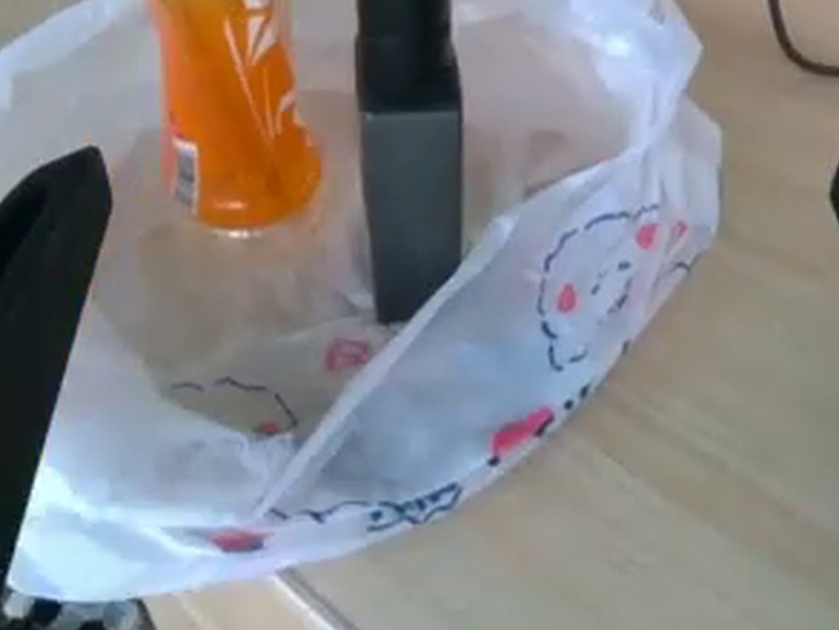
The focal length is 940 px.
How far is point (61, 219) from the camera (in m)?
0.105
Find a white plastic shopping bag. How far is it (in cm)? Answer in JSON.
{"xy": [471, 373], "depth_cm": 30.4}
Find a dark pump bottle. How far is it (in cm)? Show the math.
Position in the image: (410, 130)
Edges: (361, 131), (461, 125)
Apparent size = √((461 − 361)² + (131 − 125)²) = 100 px
Real size ≈ 3.2 cm
Distance from the camera = focal length × real size ÷ apparent size = 940 × 3.2 ÷ 100 = 30.1 cm
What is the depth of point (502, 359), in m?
0.309
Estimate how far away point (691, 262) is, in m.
0.345
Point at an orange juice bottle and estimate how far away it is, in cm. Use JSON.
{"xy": [207, 1], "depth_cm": 31.0}
